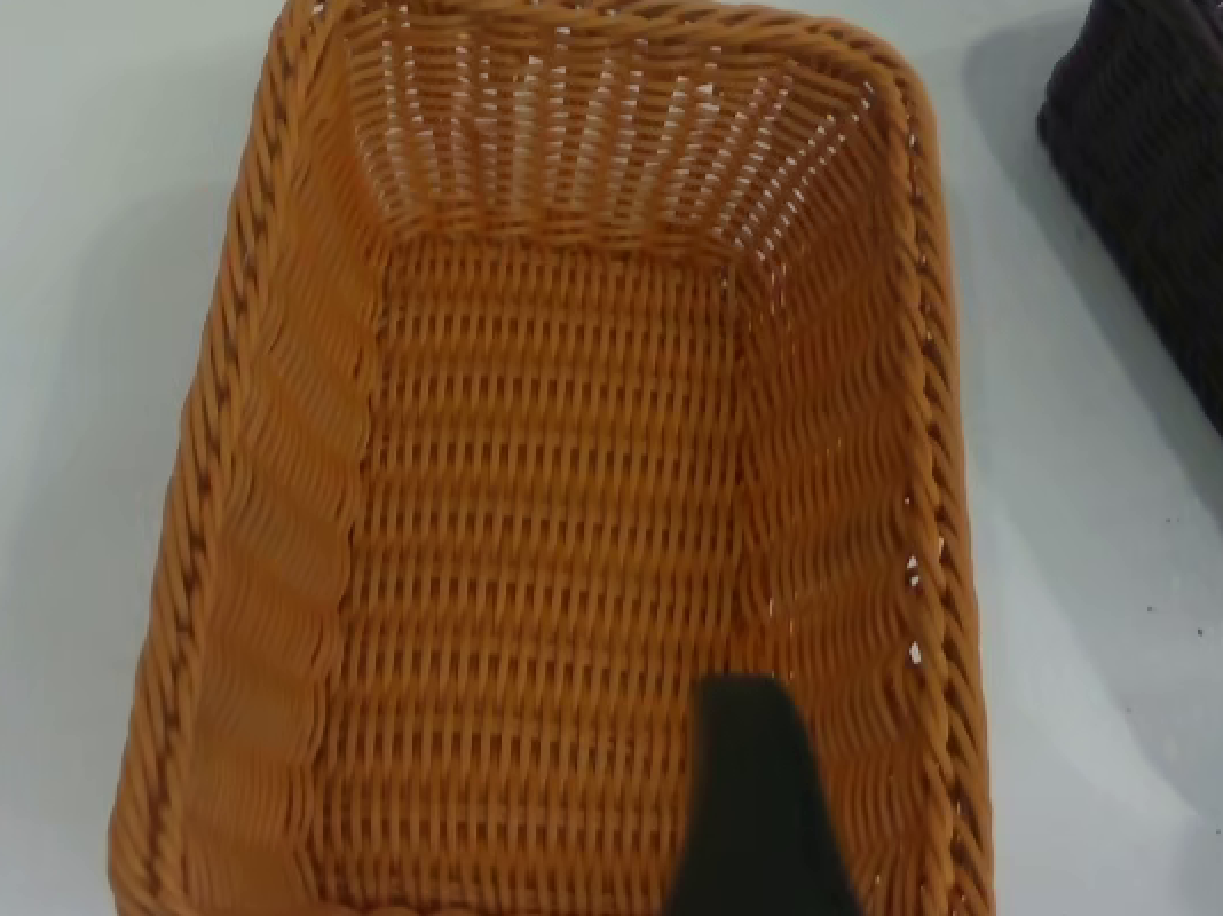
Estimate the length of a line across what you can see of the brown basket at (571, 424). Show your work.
True size: about 20.2 cm
Opposite edges: (175, 477), (961, 484)
Apparent size = sqrt((961 - 175)^2 + (484 - 477)^2) = 786 px
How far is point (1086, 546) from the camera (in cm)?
47.0
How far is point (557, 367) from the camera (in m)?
0.46
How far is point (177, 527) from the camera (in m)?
0.34
